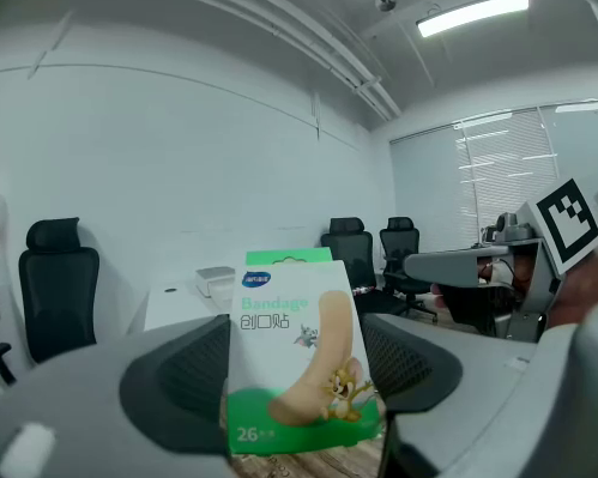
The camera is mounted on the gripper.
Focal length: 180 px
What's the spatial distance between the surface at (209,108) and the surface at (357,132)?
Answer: 2.057 m
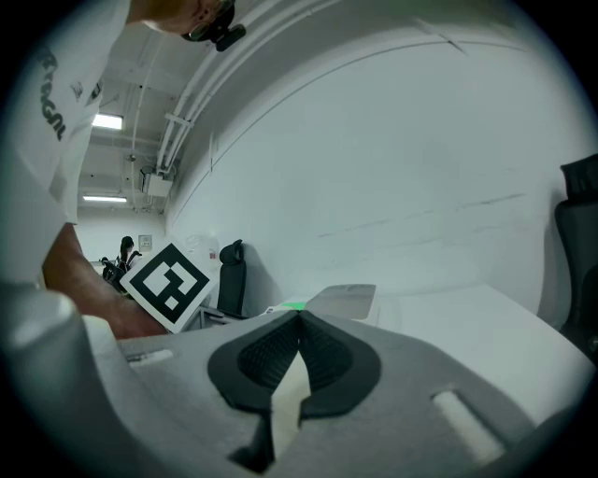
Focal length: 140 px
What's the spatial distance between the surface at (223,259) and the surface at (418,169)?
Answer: 1.290 m
